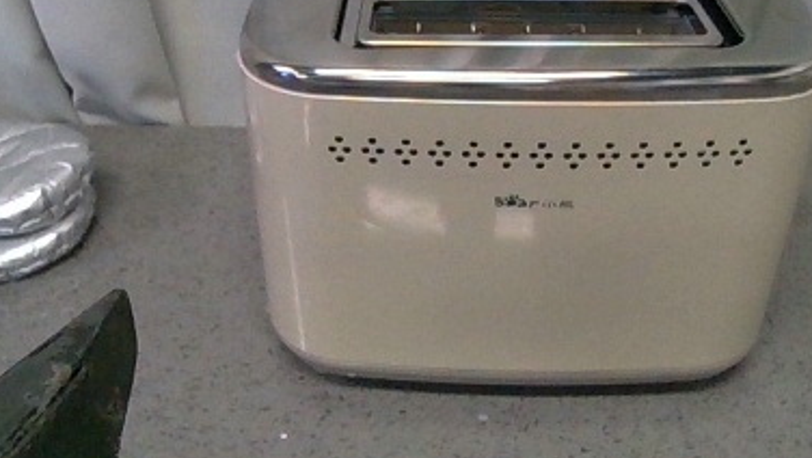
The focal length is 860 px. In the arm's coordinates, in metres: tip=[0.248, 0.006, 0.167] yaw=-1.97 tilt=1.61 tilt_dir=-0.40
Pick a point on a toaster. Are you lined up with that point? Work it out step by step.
Toaster: pixel (543, 221)
Where the gripper would land if lowered vertically: below the image
Offset right in the image: about 0.045 m
Offset up in the image: about 0.218 m
Image right, in the arm's axes = (cos(yaw), sin(yaw)) = (cos(-1.97), sin(-1.97)) = (-0.389, -0.921)
Image up, in the arm's axes = (-sin(yaw), cos(yaw)) = (0.921, -0.389)
Move = offset right * image right + offset up * image up = 0.045 * (-0.389, -0.921) + 0.218 * (0.921, -0.389) = (0.183, -0.126) m
Target = tip + move = (0.248, 0.006) + (0.183, -0.126) = (0.431, -0.120) m
Distance to move = sqrt(0.183^2 + (-0.126)^2) = 0.222 m
Lined up (within 0.02 m)? 0.222 >= 0.02, so no
